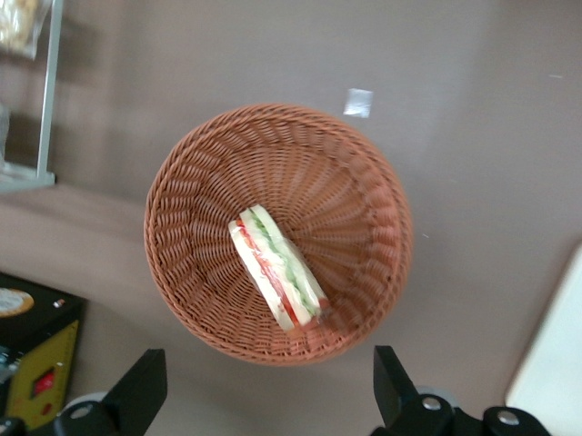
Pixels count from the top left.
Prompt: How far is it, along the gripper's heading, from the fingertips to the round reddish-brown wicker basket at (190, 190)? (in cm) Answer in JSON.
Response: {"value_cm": 26.3}

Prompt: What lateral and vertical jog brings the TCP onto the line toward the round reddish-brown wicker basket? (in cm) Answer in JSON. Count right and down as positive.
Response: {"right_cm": -10.8, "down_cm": -4.9}

